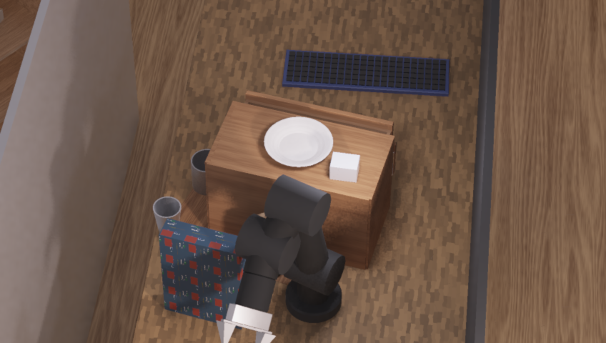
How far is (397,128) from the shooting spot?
452.9 centimetres

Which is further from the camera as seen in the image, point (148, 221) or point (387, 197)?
point (148, 221)

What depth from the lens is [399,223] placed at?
14.145 ft

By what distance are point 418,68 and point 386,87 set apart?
0.112m

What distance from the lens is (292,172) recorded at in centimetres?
408.3

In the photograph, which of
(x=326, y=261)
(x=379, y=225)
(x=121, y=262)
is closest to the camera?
(x=326, y=261)

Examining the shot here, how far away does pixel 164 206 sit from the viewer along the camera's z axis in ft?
13.994

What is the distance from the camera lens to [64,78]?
434.2 centimetres

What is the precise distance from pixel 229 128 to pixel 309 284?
1.425 ft

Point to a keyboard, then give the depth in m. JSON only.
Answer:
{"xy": [366, 73], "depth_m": 4.645}

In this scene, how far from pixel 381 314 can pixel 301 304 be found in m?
0.191

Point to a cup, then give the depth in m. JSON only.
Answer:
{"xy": [166, 210], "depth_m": 4.275}

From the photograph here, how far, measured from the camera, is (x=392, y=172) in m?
4.397

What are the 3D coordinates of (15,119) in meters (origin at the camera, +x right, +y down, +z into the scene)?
(-0.626, -0.113, 3.853)

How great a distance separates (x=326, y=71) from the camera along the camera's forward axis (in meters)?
4.645

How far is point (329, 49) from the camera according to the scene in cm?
472.5

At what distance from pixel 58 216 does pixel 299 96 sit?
70.0 centimetres

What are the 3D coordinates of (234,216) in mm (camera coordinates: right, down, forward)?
(-162, 106, 4207)

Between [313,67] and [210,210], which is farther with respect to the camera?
[313,67]
